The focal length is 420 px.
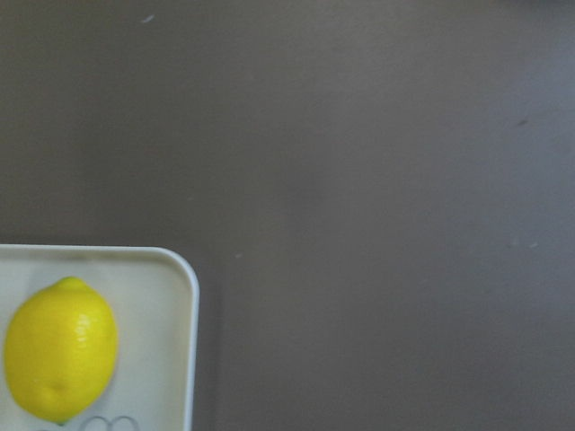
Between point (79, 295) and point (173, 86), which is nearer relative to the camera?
point (79, 295)

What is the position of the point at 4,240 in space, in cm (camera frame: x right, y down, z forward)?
(-21.1, 1.9, 30.8)

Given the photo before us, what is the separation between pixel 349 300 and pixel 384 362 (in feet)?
0.171

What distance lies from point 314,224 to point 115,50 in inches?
8.03

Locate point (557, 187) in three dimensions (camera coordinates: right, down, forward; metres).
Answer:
(0.207, -0.021, 0.319)

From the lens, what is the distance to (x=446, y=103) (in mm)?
322

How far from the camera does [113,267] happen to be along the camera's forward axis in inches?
12.09

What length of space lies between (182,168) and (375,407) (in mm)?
228

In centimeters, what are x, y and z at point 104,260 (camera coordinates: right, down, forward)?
(-13.6, 3.5, 30.7)

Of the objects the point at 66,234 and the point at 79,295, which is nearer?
the point at 79,295

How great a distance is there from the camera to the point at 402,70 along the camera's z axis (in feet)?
1.060

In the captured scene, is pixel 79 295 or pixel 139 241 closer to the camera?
pixel 79 295

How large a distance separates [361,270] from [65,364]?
0.207 meters

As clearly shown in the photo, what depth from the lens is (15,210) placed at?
12.21 inches

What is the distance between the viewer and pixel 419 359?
0.308 metres

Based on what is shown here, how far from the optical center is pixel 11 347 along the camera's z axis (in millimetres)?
259

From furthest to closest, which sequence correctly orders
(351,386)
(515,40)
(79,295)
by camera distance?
1. (515,40)
2. (351,386)
3. (79,295)

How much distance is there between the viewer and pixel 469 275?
313 mm

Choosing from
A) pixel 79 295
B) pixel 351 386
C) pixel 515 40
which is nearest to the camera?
pixel 79 295

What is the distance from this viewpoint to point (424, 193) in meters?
0.317

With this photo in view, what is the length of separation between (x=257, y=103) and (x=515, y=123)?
0.200 meters

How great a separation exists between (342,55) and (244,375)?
254 millimetres

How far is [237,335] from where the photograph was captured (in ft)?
1.000
